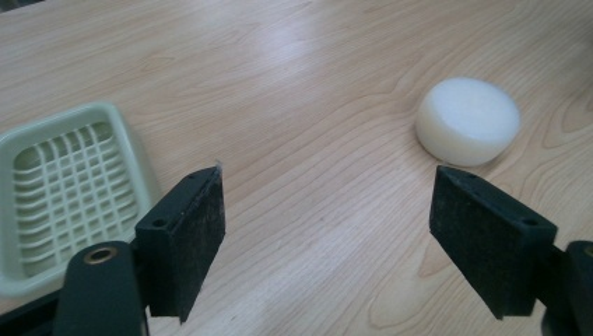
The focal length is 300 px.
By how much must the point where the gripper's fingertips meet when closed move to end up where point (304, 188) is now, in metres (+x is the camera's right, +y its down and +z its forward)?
(-0.004, 0.007, 0.102)

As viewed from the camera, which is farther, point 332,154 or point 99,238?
point 332,154

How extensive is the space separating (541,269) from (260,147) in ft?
0.629

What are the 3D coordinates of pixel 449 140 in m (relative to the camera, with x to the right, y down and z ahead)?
(0.104, -0.019, 0.205)

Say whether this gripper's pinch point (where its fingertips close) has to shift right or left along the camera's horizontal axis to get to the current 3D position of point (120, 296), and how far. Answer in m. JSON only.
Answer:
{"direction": "left", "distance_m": 0.040}

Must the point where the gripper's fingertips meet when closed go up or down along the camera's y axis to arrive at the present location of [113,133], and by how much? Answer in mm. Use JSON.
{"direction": "up", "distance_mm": 31}

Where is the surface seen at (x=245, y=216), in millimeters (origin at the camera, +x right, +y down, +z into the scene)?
(-34, 32, 204)

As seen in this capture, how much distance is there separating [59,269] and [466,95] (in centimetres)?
26.7

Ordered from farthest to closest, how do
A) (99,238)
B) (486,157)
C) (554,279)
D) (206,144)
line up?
(206,144)
(486,157)
(99,238)
(554,279)

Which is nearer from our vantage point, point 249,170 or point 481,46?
point 249,170

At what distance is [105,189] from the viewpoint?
0.642 feet

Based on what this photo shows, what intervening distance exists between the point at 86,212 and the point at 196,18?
0.240m

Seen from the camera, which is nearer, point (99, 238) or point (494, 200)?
point (494, 200)

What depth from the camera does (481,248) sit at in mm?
78

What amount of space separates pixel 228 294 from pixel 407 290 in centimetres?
10.5

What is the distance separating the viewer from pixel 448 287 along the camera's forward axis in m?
0.178

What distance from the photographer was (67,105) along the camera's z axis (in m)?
0.259

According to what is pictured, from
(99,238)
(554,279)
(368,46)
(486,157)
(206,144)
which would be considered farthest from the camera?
(368,46)

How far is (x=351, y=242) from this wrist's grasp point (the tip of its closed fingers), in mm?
93

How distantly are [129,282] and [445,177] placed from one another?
8.7 centimetres

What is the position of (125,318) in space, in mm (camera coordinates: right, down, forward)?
(-27, 24, 48)

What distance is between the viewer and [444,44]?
30.7 cm

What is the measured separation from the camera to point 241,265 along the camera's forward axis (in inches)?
7.32

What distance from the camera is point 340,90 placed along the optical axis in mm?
270

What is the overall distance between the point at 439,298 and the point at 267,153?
148 mm

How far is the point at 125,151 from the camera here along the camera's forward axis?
7.54 inches

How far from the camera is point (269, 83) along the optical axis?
0.274 meters
